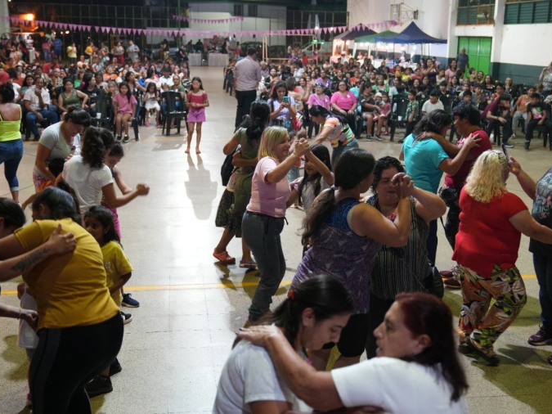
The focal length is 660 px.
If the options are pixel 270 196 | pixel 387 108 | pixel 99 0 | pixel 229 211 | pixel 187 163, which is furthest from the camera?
pixel 99 0

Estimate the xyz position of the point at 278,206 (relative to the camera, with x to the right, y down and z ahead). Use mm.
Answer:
(18, -3, 4746)

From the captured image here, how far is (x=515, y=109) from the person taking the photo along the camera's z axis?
15.0 meters

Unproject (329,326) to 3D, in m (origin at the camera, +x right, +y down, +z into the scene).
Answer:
(0.19, 0.42, 2.30)

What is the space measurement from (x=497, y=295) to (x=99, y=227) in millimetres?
2604

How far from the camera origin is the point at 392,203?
3.79 meters

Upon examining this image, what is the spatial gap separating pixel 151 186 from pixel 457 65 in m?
17.4

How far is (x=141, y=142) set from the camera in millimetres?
13593

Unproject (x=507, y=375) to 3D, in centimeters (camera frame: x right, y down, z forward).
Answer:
(154, 112, 437)

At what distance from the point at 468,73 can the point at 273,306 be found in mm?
19151

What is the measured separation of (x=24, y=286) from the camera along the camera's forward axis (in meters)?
3.79

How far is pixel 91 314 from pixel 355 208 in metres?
1.37

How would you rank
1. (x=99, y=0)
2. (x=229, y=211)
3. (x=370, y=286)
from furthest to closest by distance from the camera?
(x=99, y=0)
(x=229, y=211)
(x=370, y=286)

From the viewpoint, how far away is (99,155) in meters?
4.61

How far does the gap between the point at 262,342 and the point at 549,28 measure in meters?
20.3

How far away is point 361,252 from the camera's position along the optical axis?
3.46m

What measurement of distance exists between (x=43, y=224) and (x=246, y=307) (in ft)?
8.88

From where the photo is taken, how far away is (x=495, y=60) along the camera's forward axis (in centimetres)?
2325

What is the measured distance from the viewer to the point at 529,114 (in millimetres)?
13991

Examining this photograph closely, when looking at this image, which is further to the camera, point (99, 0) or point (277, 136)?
point (99, 0)

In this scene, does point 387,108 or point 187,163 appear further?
point 387,108

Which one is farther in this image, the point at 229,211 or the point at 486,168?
the point at 229,211

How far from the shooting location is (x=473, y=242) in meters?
4.28
